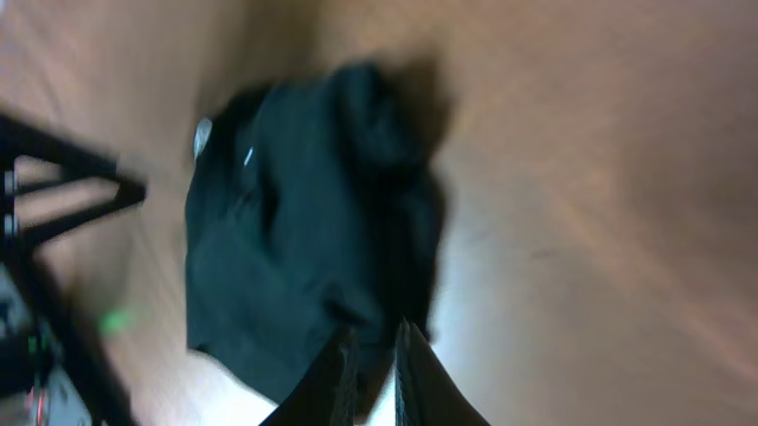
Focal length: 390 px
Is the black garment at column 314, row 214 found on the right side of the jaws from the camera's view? No.
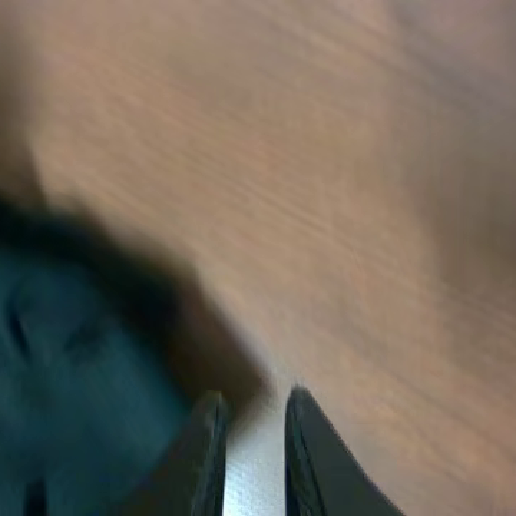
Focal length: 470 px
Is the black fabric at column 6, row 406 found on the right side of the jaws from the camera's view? No.
